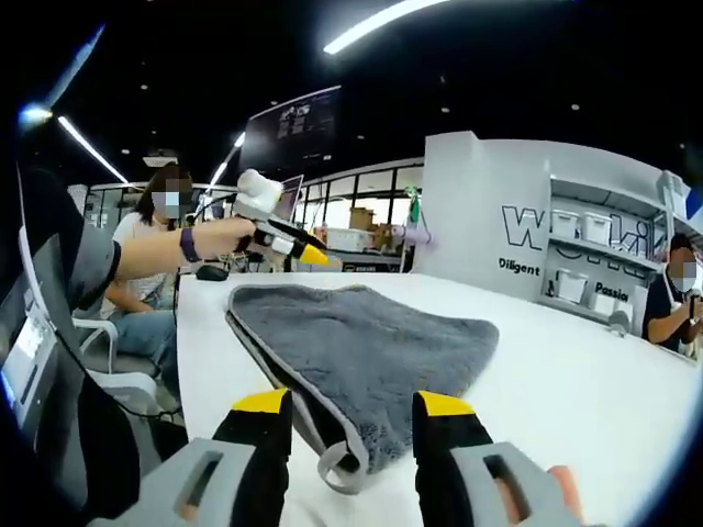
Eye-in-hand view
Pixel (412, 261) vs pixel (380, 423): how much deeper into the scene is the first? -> 3081 mm
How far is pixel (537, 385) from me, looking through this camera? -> 206 mm
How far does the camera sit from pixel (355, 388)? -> 175 mm
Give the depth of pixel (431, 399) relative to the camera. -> 91 mm
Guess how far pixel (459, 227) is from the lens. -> 2766 mm
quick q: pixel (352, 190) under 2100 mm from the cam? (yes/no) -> no
